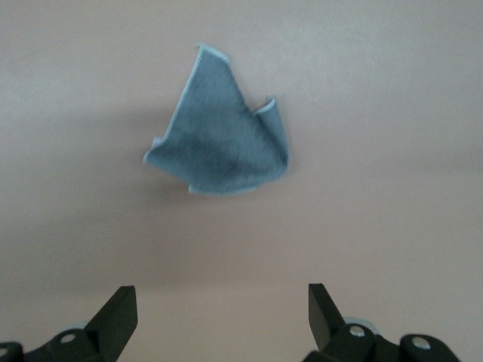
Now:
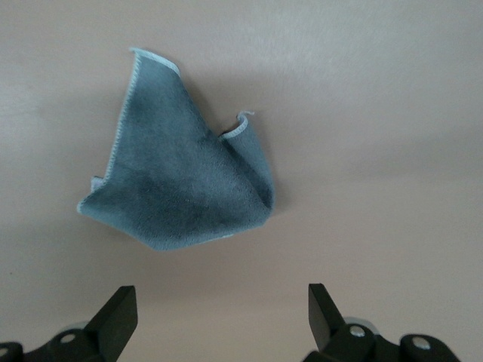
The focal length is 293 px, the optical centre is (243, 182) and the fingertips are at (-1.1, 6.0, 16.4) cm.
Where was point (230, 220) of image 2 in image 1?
[258, 171]
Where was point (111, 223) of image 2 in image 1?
[169, 170]
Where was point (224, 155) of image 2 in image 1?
[256, 124]
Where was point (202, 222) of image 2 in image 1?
[237, 172]
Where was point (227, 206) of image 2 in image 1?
[256, 161]
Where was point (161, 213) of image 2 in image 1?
[206, 164]
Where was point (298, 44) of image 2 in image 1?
[313, 50]
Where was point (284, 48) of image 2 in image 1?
[303, 52]
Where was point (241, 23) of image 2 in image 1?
[274, 33]
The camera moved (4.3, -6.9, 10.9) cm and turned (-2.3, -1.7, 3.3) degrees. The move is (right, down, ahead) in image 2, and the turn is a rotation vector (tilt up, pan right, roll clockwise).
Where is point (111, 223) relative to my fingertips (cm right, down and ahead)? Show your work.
In image 1: (169, 170)
Lens distortion: small
Without the rotation = (169, 170) rotated by (2.3, 1.7, -3.3) degrees = (177, 162)
Parallax in x = 177 - 111 = 66 px
Pixels from centre = 177 - 243 = -66 px
Depth = (focal length × move right - pixels from centre × move ahead) / parallax = (293 × 4.3 - (-66) × 10.9) / 66 = (1259.9 - (-719.4)) / 66 = 1979.3 / 66 = 30.0 cm
Right of the camera = (x - centre x) × depth / focal length = (111 - 243) × 30.0 / 293 = -13.5 cm
Down from the camera = (y - centre y) × depth / focal length = (223 - 182) × 30.0 / 293 = 4.2 cm
Offset = (right, down, depth) - fingertips = (-13.5, 4.2, 30.0) - (-1.1, 6.0, 16.4) = (-12.4, -1.8, 13.6) cm
Would closing now pinch that exact spot? no
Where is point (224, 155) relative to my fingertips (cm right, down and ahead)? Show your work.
In image 1: (256, 124)
Lens distortion: small
Without the rotation = (256, 124) rotated by (2.3, 1.7, -3.3) degrees = (261, 111)
Parallax in y = 111 - 155 = -44 px
Pixels from centre = 111 - 182 = -71 px
Depth = (focal length × move down - pixels from centre × move ahead) / parallax = (293 × (-6.9) - (-71) × 10.9) / (-44) = (-2021.7 - (-773.9)) / (-44) = -1247.8 / (-44) = 28.4 cm
Right of the camera = (x - centre x) × depth / focal length = (224 - 243) × 28.4 / 293 = -1.8 cm
Down from the camera = (y - centre y) × depth / focal length = (155 - 182) × 28.4 / 293 = -2.6 cm
Offset = (right, down, depth) - fingertips = (-1.8, -2.6, 28.4) - (-1.1, 6.0, 16.4) = (-0.7, -8.6, 12.0) cm
Would closing now pinch that exact spot? no
